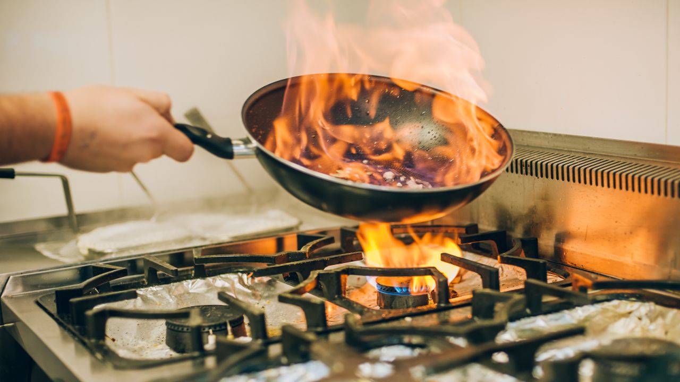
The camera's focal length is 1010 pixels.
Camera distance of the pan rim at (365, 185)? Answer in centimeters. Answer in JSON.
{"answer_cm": 101}
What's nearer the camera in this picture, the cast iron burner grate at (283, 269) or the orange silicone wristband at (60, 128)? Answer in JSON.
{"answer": "orange silicone wristband"}
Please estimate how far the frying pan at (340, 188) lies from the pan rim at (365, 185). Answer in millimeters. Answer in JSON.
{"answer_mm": 25}
